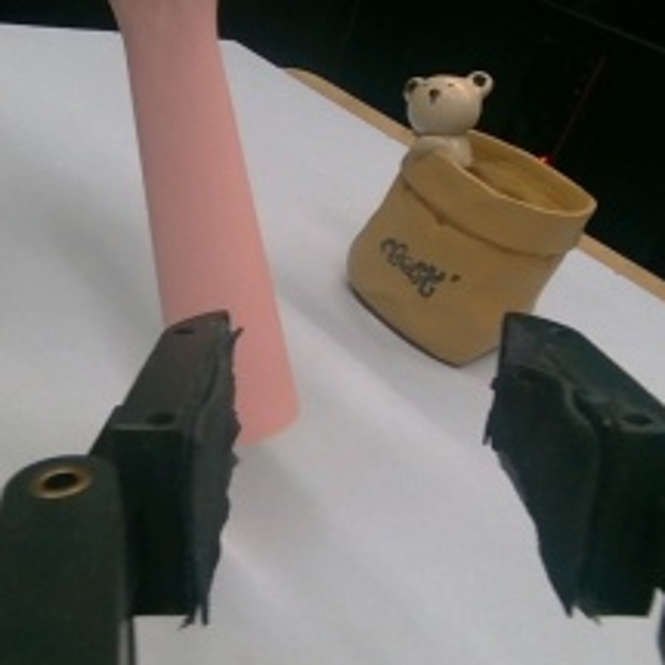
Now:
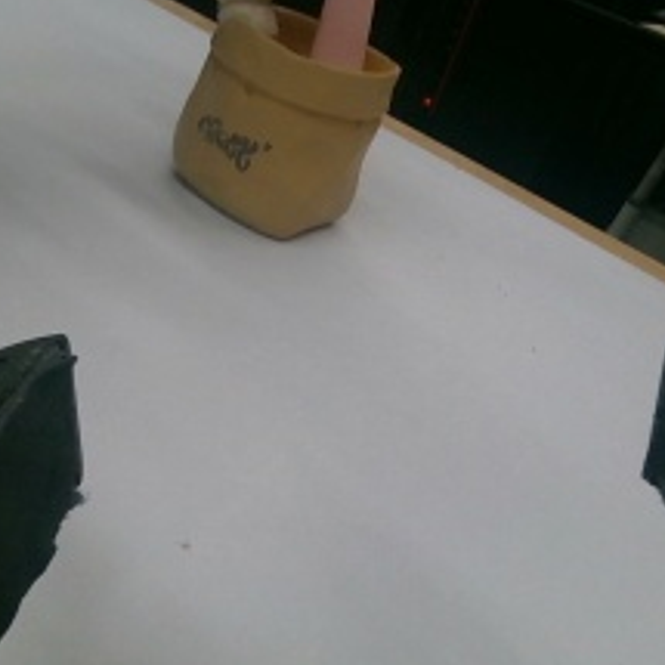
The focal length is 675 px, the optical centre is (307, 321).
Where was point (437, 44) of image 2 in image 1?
[558, 104]
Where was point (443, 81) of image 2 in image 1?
[562, 141]
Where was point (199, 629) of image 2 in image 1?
out of view
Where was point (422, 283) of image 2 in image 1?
hidden
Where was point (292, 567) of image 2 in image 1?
out of view
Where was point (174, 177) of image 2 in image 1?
[348, 290]
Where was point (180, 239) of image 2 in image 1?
[359, 363]
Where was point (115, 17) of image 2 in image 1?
[273, 102]
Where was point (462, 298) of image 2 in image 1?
hidden
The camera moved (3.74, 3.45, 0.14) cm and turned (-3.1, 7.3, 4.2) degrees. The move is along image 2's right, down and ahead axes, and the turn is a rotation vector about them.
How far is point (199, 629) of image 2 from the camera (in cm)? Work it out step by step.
Same point in image 1: out of view, so can't triangulate
Estimated depth ~ 14.3 cm
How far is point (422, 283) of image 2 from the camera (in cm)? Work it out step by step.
Same point in image 1: hidden, so can't triangulate
Estimated depth ~ 30.3 cm
